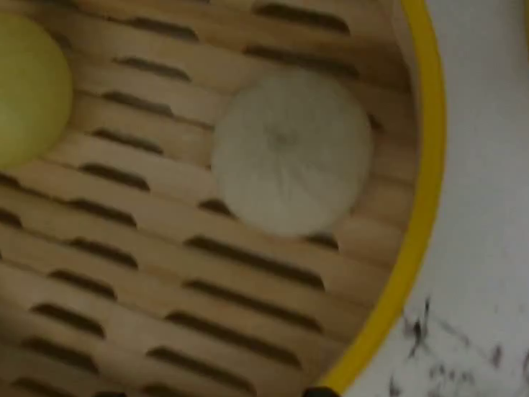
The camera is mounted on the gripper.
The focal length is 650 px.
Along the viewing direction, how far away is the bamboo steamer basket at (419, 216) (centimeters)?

20.0cm.

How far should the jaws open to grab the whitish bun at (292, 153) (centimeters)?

5.5cm.

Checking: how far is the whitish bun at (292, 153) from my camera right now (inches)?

8.8in.

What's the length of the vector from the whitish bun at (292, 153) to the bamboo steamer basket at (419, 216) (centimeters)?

4.8cm.

